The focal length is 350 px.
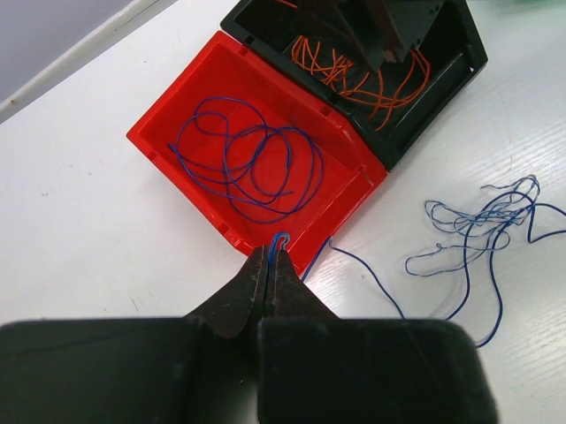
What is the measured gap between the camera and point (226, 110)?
1.113ft

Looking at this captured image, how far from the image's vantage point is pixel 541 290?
261mm

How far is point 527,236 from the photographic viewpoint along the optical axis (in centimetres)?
26.9

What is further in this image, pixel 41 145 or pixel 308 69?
pixel 41 145

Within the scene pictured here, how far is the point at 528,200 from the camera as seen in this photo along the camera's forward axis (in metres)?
0.274

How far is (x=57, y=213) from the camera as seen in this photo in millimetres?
397

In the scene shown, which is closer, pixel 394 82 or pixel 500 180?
pixel 500 180

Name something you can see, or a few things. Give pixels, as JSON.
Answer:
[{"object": "blue strand", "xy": [281, 238]}]

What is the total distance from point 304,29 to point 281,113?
0.318 feet

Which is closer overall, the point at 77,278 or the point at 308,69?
the point at 308,69

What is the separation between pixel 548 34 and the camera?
0.959 ft

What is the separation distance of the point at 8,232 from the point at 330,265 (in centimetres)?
38.8

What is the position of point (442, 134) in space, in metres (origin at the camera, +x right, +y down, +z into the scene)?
(0.137, -0.072, 0.300)

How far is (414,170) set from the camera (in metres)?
0.301

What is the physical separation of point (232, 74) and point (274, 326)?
31.3 centimetres

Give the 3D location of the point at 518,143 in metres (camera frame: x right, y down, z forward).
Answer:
(0.193, -0.061, 0.283)

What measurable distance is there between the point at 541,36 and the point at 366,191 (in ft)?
0.670

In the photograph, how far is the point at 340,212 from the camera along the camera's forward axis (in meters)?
0.276
